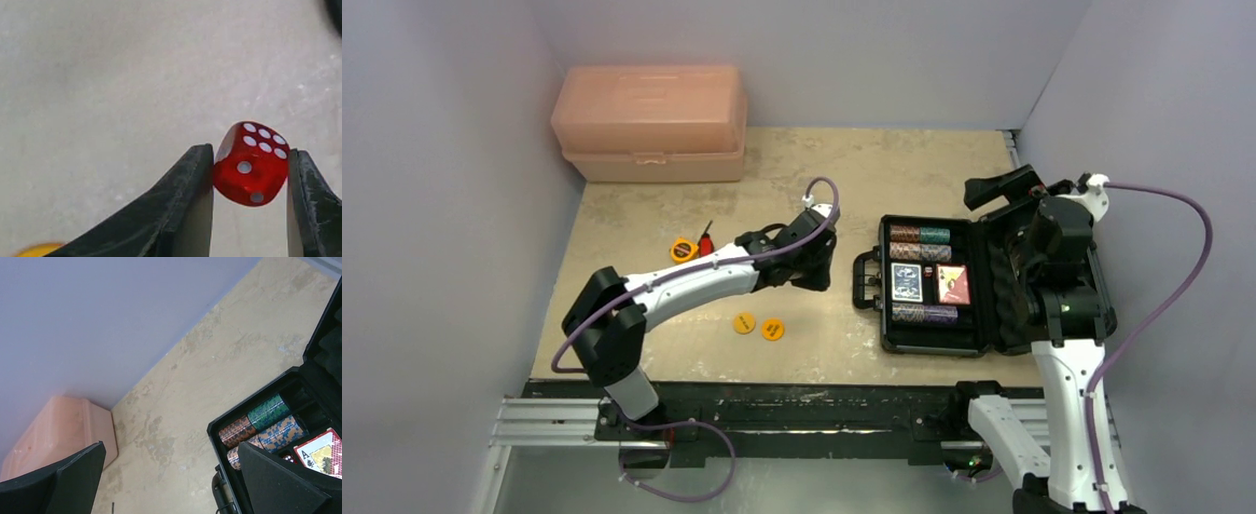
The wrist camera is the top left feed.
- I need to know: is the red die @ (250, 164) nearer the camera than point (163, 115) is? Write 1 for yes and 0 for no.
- 1
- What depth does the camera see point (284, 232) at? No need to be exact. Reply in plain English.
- The range from the camera to point (284, 232) is 9 centimetres.
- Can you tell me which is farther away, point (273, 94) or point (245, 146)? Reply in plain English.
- Of the two, point (273, 94) and point (245, 146), the farther is point (273, 94).
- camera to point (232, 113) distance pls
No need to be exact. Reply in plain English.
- From the lens, point (232, 113) is about 25 centimetres away.
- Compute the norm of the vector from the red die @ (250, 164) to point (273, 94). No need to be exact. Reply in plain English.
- The real-world distance between the red die @ (250, 164) and point (273, 94) is approximately 13 centimetres.
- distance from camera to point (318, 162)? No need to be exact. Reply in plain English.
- The camera sees point (318, 162) at a depth of 27 centimetres.
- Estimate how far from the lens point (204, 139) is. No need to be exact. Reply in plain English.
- The estimated depth of point (204, 139) from the camera is 26 centimetres.
